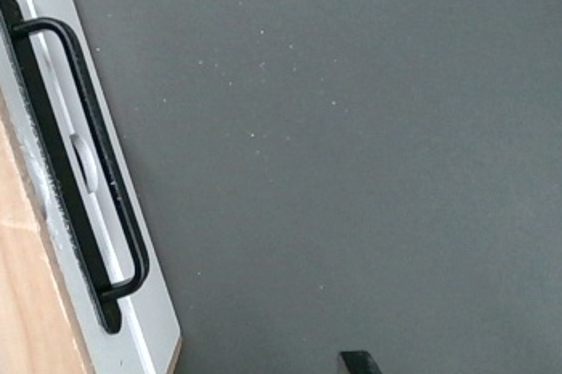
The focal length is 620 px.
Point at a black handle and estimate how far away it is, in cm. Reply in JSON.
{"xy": [105, 292], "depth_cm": 36.1}
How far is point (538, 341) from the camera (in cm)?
50.1
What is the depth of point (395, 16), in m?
0.48
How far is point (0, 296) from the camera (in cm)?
31.6
